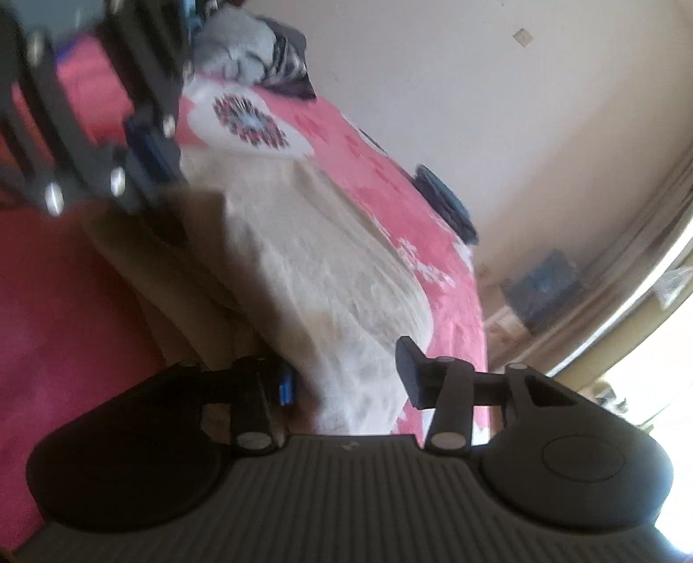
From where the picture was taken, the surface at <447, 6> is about 1.3 m away.
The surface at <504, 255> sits 1.7 m from the camera.
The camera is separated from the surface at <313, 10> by 1.5 m.
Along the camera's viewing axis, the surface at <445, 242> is 0.7 m out.
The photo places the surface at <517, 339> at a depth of 1.5 m.
